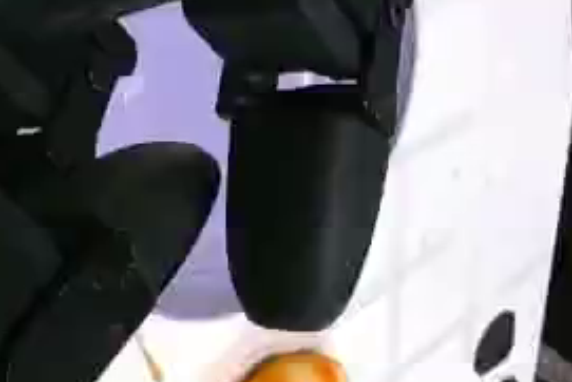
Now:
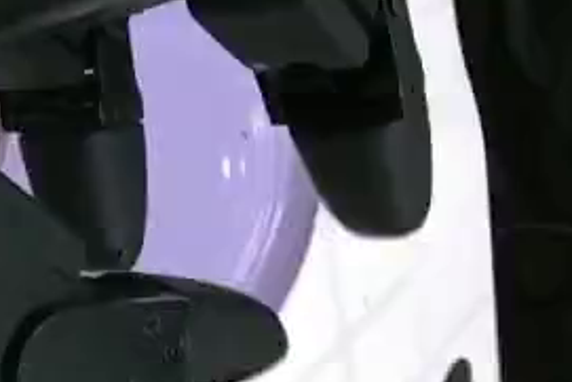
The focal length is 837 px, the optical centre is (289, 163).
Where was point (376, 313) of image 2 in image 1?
[432, 254]
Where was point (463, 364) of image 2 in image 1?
[507, 316]
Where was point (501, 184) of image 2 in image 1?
out of view
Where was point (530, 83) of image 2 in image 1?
out of view
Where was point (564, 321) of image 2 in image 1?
out of view
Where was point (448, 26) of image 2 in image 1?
out of view
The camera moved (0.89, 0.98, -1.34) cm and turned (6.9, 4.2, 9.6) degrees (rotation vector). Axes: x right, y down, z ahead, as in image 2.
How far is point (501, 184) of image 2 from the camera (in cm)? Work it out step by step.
In image 1: out of view, so can't triangulate
Estimated depth ≈ 79.5 cm
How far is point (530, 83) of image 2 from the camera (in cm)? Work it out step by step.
In image 1: out of view, so can't triangulate
Estimated depth ≈ 76.3 cm
